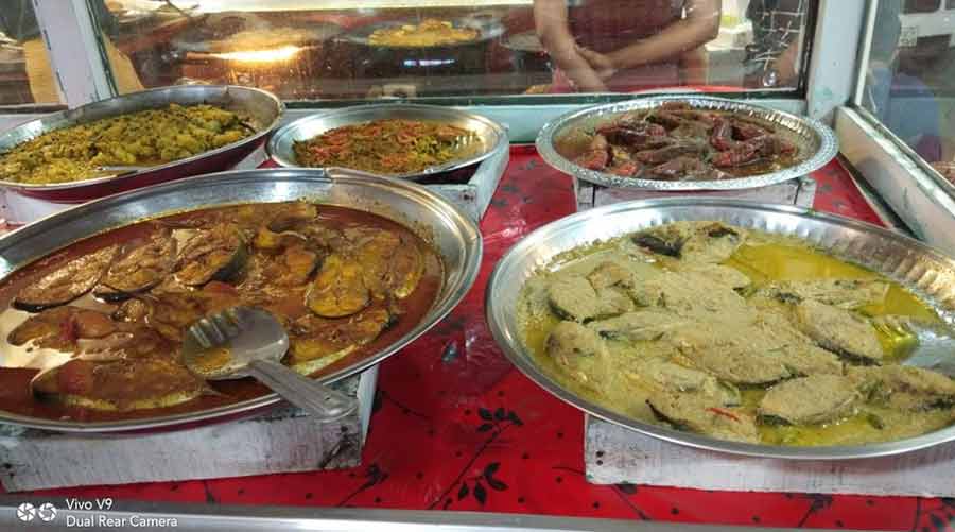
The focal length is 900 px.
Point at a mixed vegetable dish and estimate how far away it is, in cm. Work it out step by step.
Pixel: (388, 147)
Edge pixels: (295, 151), (480, 142)
Apparent size = √((480 - 295)² + (151 - 142)²) = 185 px
Physical size ≈ 26.4 cm
Depth = focal length · physical size / apparent size = 900 · 26.4 / 185 = 128.4 cm
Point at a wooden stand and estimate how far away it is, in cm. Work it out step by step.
Pixel: (753, 194)
Edge pixels: (577, 196), (815, 192)
Apparent size = √((815 - 577)² + (196 - 192)²) = 238 px
Physical size ≈ 29.7 cm
Depth = focal length · physical size / apparent size = 900 · 29.7 / 238 = 112.3 cm
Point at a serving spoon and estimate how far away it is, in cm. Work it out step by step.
Pixel: (257, 360)
Edge pixels: (193, 324), (352, 411)
Apparent size = √((352 - 193)² + (411 - 324)²) = 181 px
Physical size ≈ 15.7 cm
Depth = focal length · physical size / apparent size = 900 · 15.7 / 181 = 78.1 cm
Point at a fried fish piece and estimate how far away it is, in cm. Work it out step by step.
Pixel: (119, 384)
Edge pixels: (30, 384), (204, 382)
Apparent size = √((204 - 30)² + (384 - 382)²) = 174 px
Physical size ≈ 15.0 cm
Depth = focal length · physical size / apparent size = 900 · 15.0 / 174 = 77.6 cm
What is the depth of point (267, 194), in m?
1.08
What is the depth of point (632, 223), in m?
1.01
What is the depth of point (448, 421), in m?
0.84
